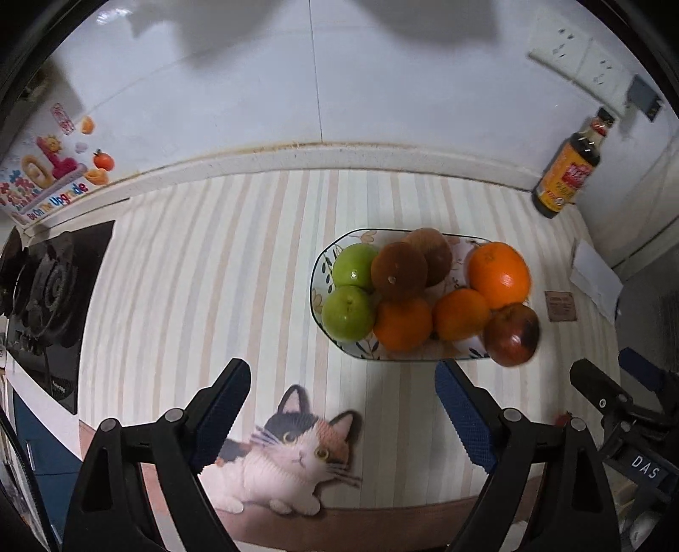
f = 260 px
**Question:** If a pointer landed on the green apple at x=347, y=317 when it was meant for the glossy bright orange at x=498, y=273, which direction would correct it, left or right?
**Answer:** right

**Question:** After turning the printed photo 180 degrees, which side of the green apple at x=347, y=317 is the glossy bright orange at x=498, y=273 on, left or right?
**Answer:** left

